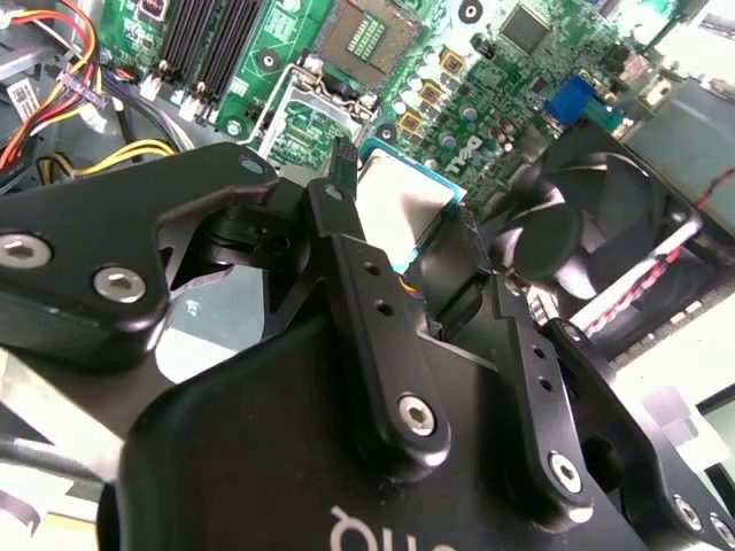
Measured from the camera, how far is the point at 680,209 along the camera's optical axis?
141mm

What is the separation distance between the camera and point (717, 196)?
150 millimetres

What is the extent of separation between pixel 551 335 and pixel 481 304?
22mm

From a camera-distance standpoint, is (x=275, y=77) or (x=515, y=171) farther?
(x=515, y=171)

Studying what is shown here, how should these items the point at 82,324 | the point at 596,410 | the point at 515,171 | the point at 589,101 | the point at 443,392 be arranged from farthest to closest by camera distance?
the point at 515,171 > the point at 589,101 > the point at 596,410 > the point at 443,392 > the point at 82,324

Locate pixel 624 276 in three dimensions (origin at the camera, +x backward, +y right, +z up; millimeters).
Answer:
(-148, 85, -1)

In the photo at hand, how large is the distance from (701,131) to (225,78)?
0.224 metres

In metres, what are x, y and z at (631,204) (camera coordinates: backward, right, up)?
(-0.167, 0.098, 0.025)

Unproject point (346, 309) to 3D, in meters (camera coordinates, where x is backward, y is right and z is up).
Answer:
(-0.081, -0.003, -0.006)

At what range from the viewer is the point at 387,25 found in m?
0.227

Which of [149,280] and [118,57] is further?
[118,57]

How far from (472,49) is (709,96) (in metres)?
0.109

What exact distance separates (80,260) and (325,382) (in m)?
0.041

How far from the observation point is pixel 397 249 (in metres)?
0.163

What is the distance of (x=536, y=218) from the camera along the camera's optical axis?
0.203 metres

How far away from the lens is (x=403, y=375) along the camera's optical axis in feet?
0.238

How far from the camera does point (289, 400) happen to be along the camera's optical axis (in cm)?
6.8

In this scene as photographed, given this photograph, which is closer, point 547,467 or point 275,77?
point 547,467

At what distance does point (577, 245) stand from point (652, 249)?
36 millimetres

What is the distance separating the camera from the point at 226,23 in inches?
8.81

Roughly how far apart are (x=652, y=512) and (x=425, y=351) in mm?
53

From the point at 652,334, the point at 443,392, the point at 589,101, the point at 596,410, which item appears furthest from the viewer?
the point at 589,101

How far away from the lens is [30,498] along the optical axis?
394mm
